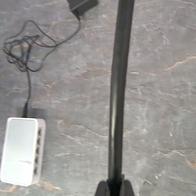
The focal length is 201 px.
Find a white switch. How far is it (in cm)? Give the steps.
Position in the image: (21, 150)
Edges: (3, 148), (43, 154)
Apparent size = sqrt((43 - 3)**2 + (154 - 148)**2) = 40 px
Physical size ~ 7.6 cm
Distance = focal length * physical size / apparent size = 201 * 7.6 / 40 = 38.2 cm
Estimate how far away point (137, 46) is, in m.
0.337
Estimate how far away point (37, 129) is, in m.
0.353
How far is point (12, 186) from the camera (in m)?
0.370
